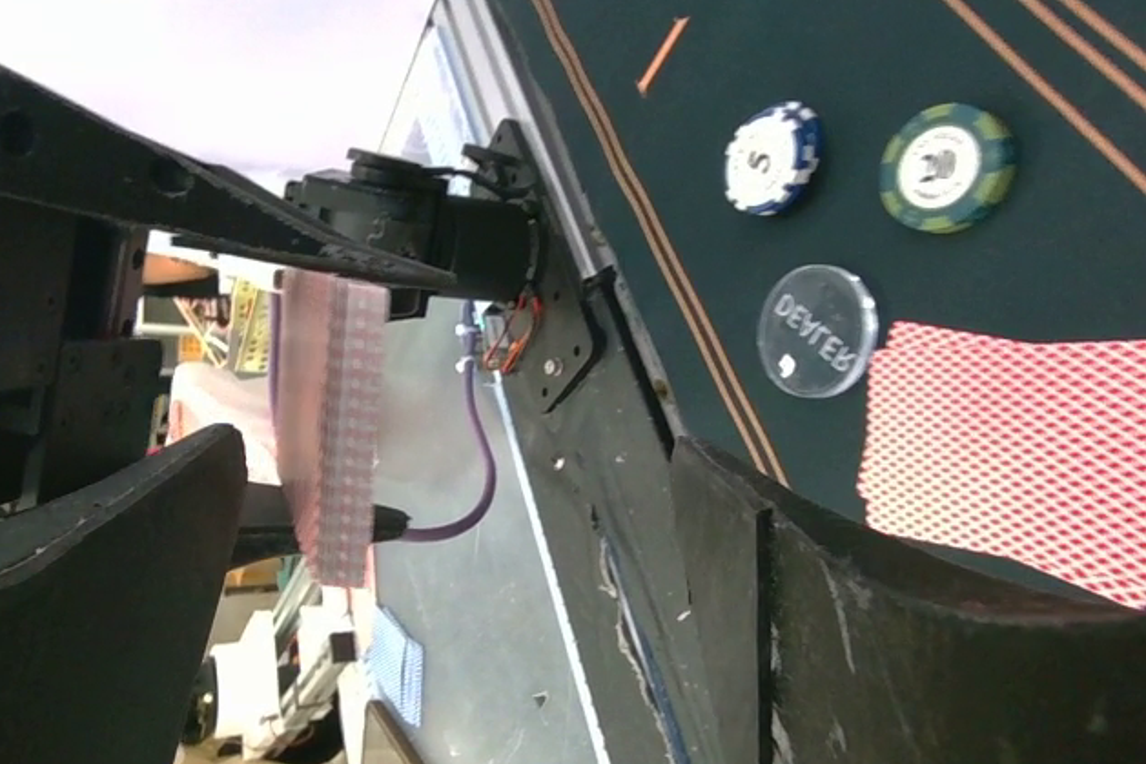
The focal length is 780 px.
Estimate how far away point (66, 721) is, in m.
0.086
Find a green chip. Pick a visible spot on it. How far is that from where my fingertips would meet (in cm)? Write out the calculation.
Where the fingertips would meet: pixel (454, 444), depth: about 14.9 cm
Green chip: pixel (946, 163), depth: about 24.5 cm
Ahead = object depth - fingertip depth = 24.5 - 14.9 = 9.6 cm
Right of the fingertips: about 15.1 cm
Down from the fingertips: about -7.7 cm
Straight-line distance = sqrt(ahead^2 + right^2 + down^2) = sqrt(9.6^2 + 15.1^2 + (-7.7)^2) = 19.5 cm
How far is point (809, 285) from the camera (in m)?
0.298
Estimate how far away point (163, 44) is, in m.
0.660
